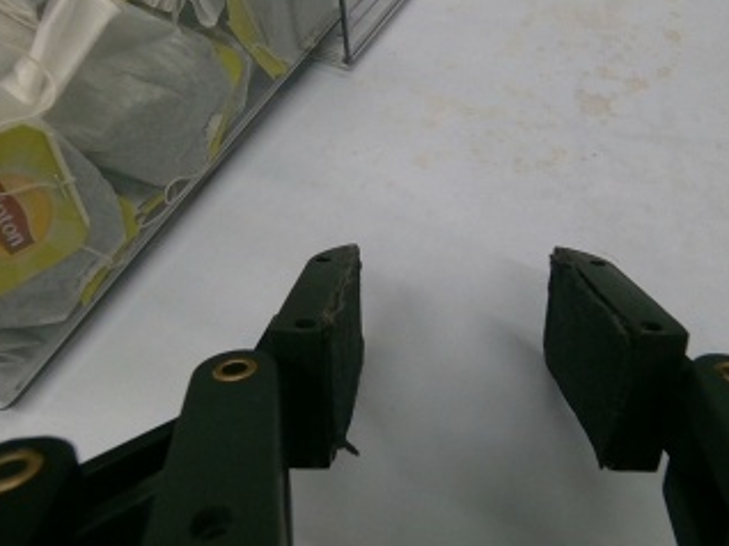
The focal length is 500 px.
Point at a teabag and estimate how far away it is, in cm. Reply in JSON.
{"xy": [136, 111], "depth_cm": 10.6}
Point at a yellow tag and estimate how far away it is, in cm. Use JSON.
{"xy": [8, 219], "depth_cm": 8.7}
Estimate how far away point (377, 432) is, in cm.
10.5
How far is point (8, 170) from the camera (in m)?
0.08
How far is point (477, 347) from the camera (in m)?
0.12
